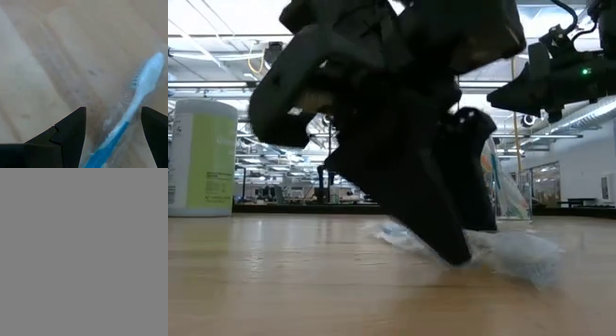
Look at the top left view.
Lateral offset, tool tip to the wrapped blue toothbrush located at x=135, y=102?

Right 0.017 m.

